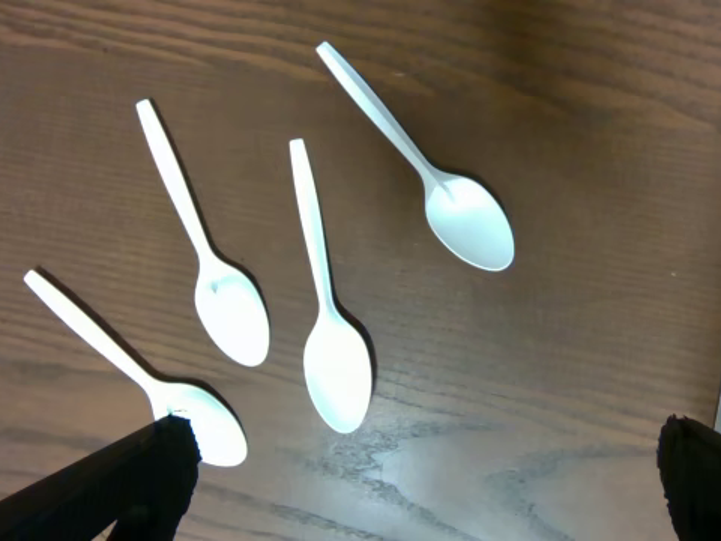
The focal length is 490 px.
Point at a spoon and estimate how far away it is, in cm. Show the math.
Location: (230, 307)
Endpoints: (149, 145), (258, 364)
Size in the image = √((258 - 149)² + (364 - 145)²) = 245 px
Physical size ≈ 14.5 cm
Distance from the camera = focal length × physical size / size in the image = 490 × 14.5 / 245 = 29.0 cm
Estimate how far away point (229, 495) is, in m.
0.28
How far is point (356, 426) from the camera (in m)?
0.28
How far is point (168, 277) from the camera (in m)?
0.29
